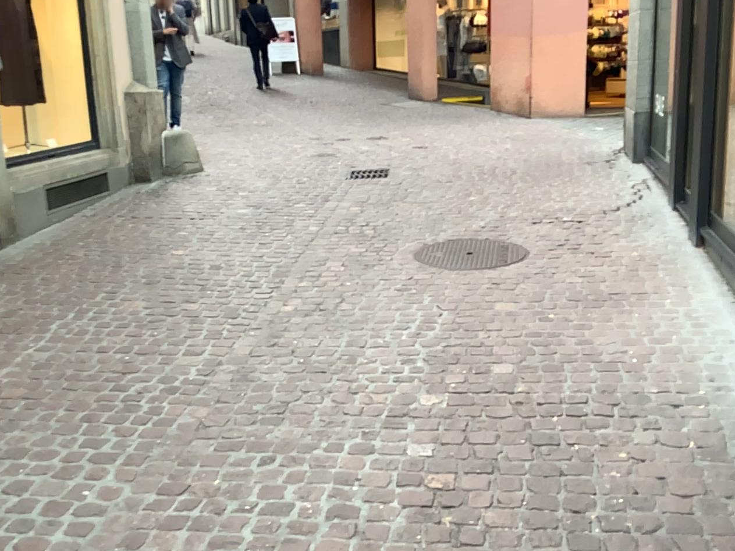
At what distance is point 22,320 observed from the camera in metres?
4.84

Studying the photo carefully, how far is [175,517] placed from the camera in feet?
9.56

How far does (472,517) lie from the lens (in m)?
2.82

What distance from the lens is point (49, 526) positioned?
2.89 metres

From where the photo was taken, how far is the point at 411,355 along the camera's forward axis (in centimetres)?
413

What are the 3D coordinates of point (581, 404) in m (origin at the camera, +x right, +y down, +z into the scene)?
(0.81, 0.49, 3.53)

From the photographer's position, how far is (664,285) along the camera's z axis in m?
4.77

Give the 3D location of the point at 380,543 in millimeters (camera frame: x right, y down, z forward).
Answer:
(38, 787, 2716)

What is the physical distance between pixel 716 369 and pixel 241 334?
2169mm

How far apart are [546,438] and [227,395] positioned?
1.33m

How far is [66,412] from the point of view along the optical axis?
12.1 feet

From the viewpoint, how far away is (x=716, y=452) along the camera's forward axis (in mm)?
3107

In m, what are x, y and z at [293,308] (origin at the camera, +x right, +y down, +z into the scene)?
(-0.39, 0.17, 4.87)

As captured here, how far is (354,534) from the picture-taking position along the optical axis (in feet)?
9.09
